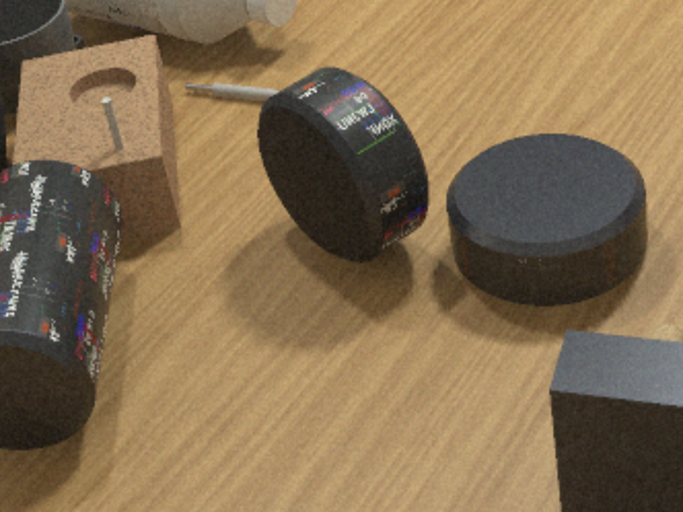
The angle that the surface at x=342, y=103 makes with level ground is 18 deg.
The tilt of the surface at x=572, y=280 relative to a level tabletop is 90 deg.
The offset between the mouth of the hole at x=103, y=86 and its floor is 0.008 metres.
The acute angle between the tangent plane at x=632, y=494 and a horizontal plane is 90 deg.
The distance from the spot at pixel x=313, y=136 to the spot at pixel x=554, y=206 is 0.106 metres.
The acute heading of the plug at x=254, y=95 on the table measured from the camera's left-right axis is 23 deg.
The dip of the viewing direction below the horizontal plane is 39 deg.
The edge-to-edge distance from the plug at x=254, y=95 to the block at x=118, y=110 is 0.009 metres.
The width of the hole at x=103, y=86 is 0.035 metres.
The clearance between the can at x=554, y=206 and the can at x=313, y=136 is 0.008 metres.
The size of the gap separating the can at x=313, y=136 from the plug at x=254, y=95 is 0.087 metres.
